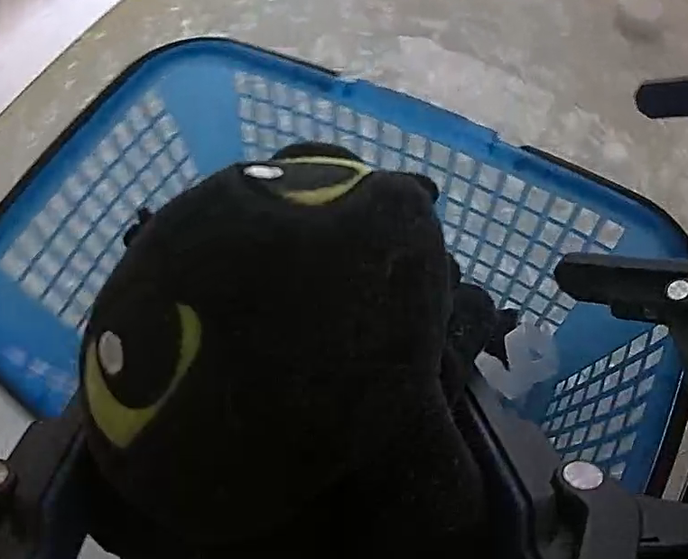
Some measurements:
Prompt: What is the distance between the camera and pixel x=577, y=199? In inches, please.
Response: 7.4

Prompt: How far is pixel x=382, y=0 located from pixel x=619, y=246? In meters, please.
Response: 0.330

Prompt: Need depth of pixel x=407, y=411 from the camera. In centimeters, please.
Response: 7.6

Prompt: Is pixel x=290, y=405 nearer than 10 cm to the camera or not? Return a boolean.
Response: True

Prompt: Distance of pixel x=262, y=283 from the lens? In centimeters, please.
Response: 6.8

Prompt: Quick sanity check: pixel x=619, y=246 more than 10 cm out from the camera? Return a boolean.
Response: True

